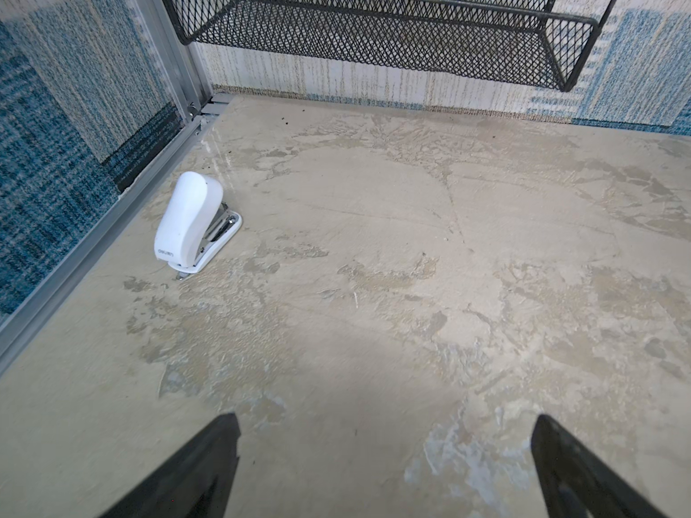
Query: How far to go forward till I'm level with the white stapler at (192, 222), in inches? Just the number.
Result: 5
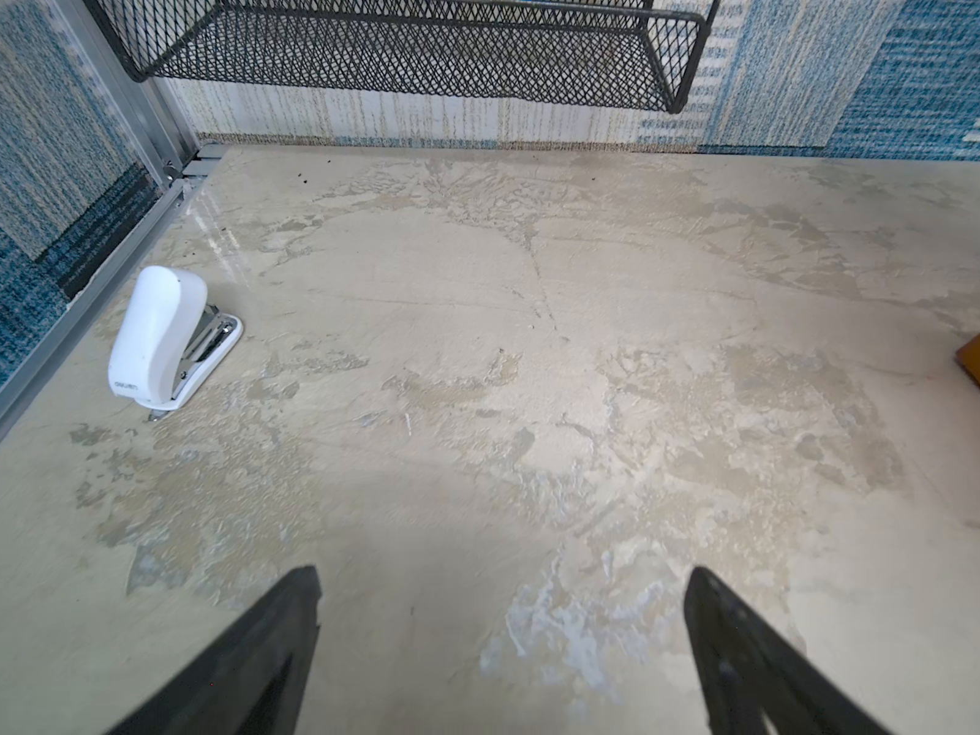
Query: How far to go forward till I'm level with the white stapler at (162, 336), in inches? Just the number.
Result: 4
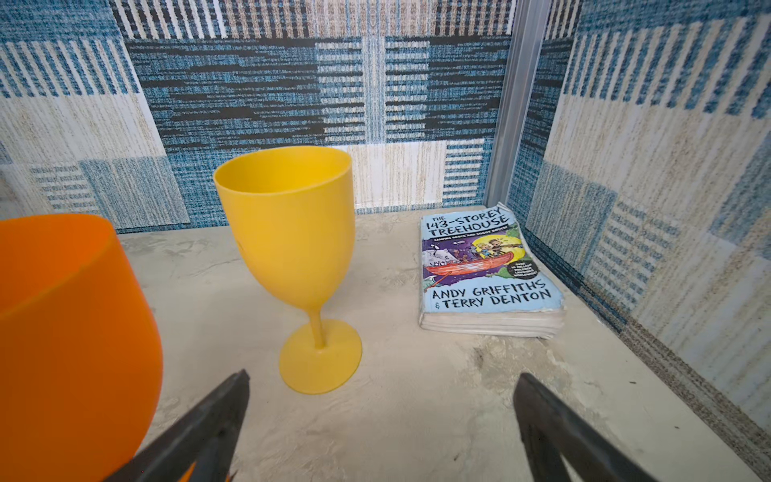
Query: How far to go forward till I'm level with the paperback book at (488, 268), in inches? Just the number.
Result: 8
